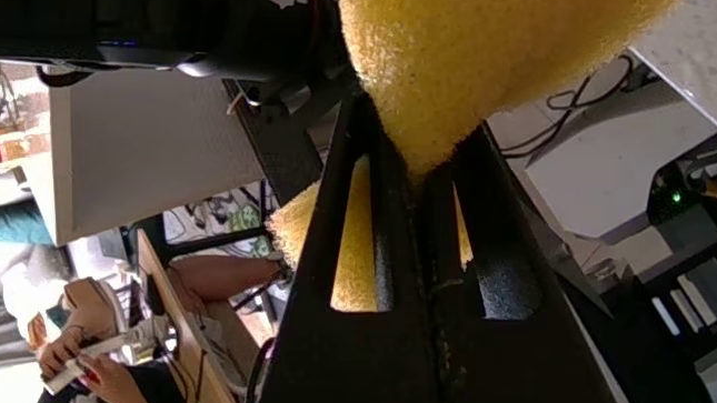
Report the depth value at point [312, 37]. Measure in m.
Answer: Depth: 0.45 m.
Tell me how far into the scene point [101, 208] sits, measured from the camera. Measure in m.
Answer: Roughly 1.58 m.
For point [284, 112] and point [29, 278], which is farther from the camera?
Answer: The farther one is point [29, 278].
Nearer to camera: point [229, 269], or point [151, 159]?
Answer: Point [151, 159], I think.
Determine whether point [615, 338] is positioned at a distance of less than 0.9 m from the camera.
Answer: yes
Roughly how far is point [312, 37] from point [29, 278] in the actual scene? Measure in m.
Answer: About 3.33 m, straight-line.
